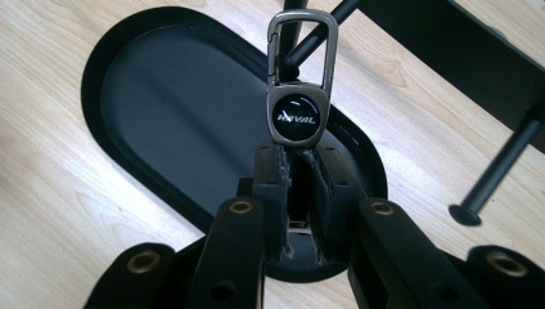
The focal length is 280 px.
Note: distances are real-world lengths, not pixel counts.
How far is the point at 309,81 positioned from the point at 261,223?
9.31 inches

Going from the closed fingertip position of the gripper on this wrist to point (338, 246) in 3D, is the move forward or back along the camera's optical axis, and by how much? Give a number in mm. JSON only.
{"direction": "back", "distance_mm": 35}

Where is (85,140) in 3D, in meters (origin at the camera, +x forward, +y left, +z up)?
(0.266, 0.179, 0.013)

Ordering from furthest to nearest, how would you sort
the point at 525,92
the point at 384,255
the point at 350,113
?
the point at 350,113 > the point at 525,92 > the point at 384,255

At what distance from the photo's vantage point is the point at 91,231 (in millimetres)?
258

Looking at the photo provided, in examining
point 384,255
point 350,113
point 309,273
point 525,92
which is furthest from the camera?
point 350,113

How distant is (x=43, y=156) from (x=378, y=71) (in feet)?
1.11

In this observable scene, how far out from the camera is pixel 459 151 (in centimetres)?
28.3

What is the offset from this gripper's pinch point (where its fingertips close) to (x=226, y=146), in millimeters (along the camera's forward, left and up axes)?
(156, 52, 14)

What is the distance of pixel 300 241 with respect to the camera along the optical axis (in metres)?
0.26

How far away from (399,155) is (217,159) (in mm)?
179

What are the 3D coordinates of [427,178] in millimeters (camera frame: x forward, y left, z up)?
(278, -155, -24)

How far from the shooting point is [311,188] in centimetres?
8.7

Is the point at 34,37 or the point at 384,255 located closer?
the point at 384,255

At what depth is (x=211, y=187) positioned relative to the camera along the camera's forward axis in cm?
26.5

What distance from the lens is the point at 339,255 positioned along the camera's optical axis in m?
0.08

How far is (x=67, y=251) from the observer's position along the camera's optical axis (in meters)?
0.26

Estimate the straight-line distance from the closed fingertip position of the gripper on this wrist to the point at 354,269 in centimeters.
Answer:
4.7

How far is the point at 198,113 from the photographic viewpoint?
271mm

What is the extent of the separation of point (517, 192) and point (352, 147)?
17.6 cm

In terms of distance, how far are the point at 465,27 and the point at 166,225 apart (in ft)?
0.85

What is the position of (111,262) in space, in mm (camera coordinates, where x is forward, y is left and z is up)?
(257, 149, -100)

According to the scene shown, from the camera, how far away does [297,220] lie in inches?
3.68

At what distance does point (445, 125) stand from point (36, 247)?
16.20 inches

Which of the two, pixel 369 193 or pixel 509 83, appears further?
pixel 369 193

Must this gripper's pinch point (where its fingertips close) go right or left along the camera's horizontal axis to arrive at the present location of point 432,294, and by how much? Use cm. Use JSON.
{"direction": "right", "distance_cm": 1.8}
